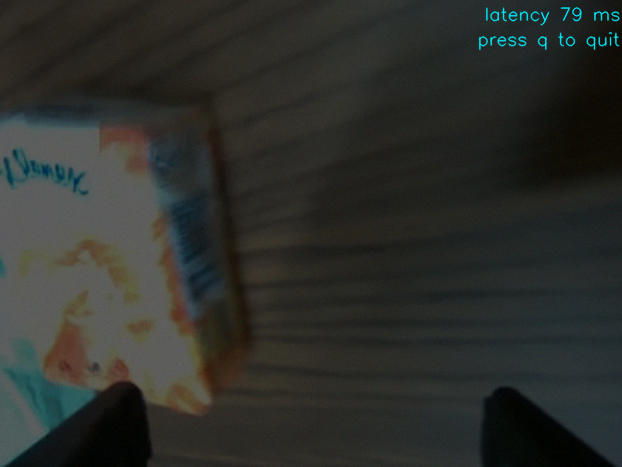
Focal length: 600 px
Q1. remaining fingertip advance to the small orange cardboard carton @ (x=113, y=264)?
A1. In the pointing direction, the distance still to close between the jaws and the small orange cardboard carton @ (x=113, y=264) is 0.046 m.

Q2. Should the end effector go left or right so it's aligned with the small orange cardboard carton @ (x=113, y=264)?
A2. Relative to the end effector, the small orange cardboard carton @ (x=113, y=264) falls on the left.

